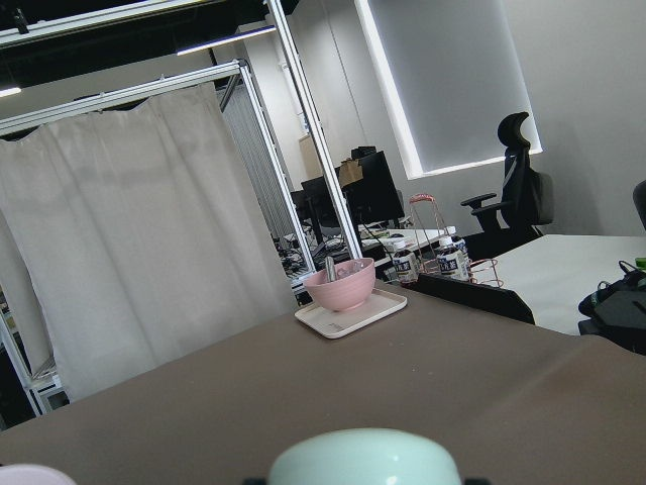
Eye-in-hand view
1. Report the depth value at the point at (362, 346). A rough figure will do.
About 0.95 m.
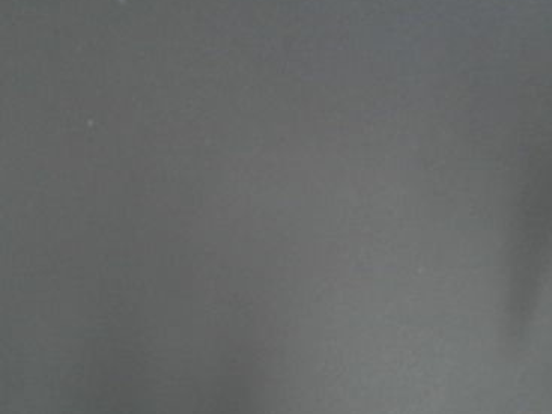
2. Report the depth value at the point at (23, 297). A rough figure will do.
About 0.20 m.
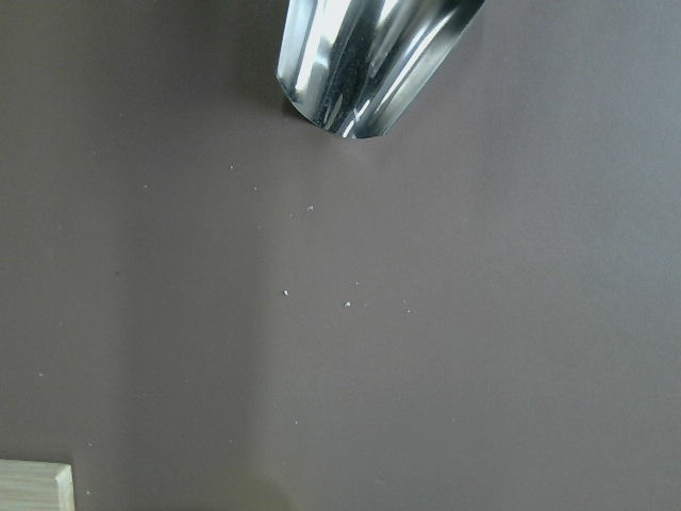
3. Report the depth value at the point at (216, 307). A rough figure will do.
About 0.31 m.
